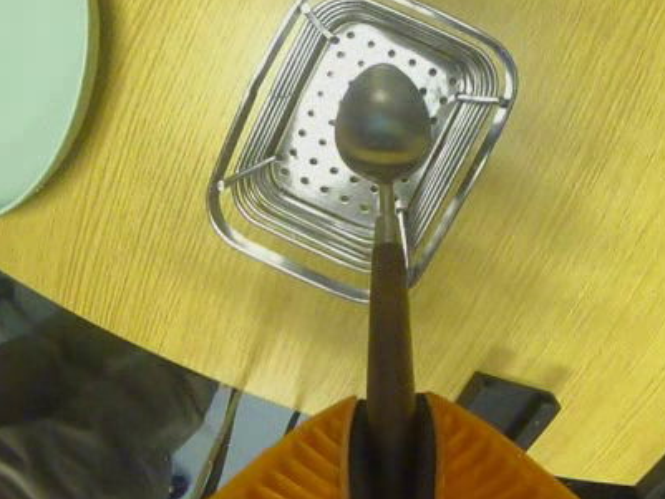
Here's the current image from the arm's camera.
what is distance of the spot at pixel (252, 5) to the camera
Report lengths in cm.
Around 24.8 cm.
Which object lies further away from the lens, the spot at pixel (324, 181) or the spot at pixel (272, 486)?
Probably the spot at pixel (324, 181).
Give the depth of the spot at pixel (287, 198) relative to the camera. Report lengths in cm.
Around 27.5 cm.
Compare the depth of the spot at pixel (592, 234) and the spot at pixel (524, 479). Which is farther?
The spot at pixel (592, 234) is farther.
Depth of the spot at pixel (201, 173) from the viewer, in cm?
27.9 cm from the camera.
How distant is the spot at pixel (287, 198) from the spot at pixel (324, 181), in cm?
That's roughly 2.2 cm.
